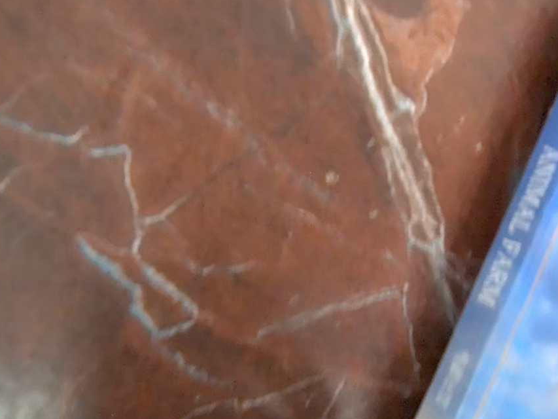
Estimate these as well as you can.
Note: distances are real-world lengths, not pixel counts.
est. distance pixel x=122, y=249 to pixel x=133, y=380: 24 millimeters.
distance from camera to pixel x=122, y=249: 84 millimeters.
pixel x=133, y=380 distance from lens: 86 millimeters.
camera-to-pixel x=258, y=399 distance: 92 millimeters.
